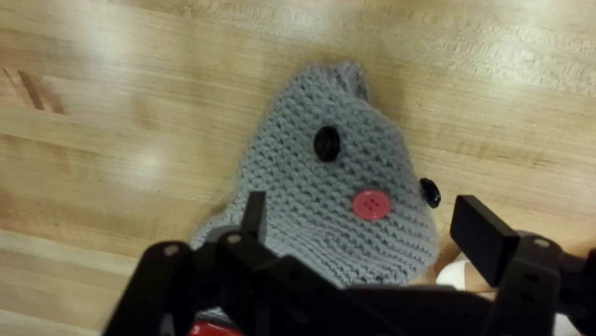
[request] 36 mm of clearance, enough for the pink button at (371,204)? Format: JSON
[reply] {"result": true}
